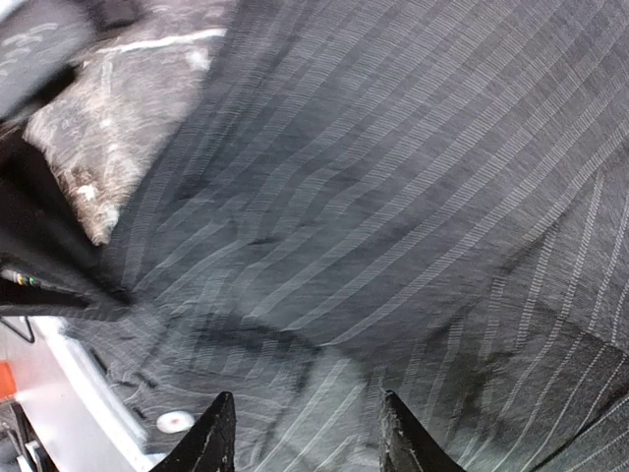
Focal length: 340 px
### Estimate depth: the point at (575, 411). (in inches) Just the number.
3.1

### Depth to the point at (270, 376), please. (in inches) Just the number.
5.3

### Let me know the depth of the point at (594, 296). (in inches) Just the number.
3.0

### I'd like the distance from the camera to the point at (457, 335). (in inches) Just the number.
4.0

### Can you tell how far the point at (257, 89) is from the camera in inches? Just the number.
4.9

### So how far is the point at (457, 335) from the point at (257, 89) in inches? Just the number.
4.6

